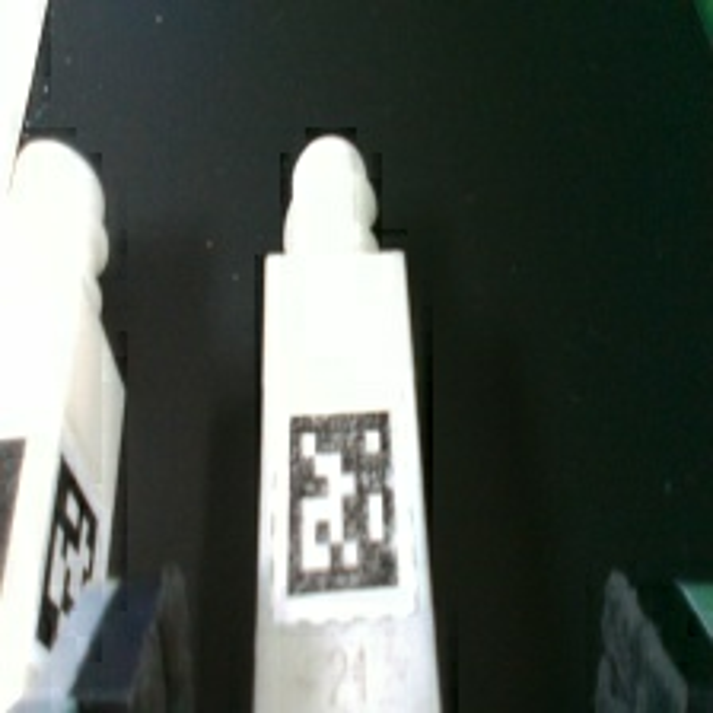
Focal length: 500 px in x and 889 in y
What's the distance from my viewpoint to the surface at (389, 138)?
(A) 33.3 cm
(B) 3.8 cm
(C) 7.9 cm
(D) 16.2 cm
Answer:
(D)
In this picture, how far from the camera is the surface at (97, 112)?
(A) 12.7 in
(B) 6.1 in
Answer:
(B)
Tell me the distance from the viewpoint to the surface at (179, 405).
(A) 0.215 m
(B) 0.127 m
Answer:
(B)
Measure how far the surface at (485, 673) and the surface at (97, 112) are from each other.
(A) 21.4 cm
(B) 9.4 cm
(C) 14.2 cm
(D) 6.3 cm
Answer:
(C)
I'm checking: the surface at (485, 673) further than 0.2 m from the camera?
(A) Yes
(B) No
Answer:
(B)
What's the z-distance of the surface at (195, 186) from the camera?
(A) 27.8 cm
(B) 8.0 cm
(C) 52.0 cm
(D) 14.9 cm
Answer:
(D)
